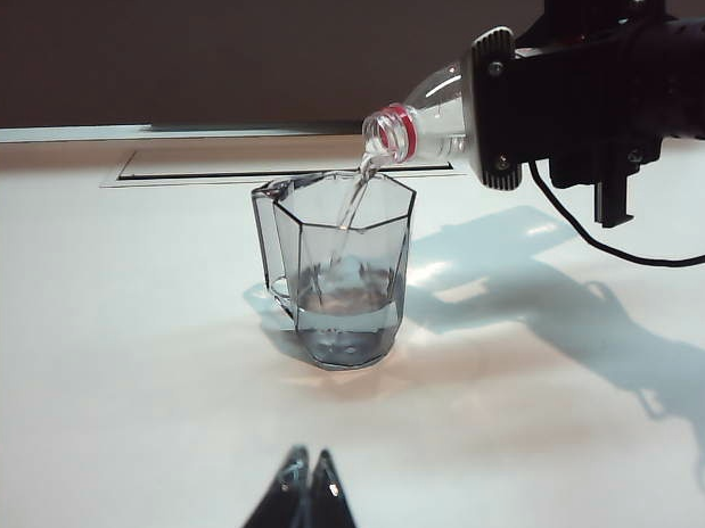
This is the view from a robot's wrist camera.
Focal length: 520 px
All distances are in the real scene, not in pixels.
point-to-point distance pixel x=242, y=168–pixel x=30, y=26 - 313 mm
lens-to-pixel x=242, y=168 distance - 631 mm
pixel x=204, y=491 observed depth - 261 mm
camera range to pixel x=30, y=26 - 638 mm
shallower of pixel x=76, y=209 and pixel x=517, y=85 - pixel x=517, y=85
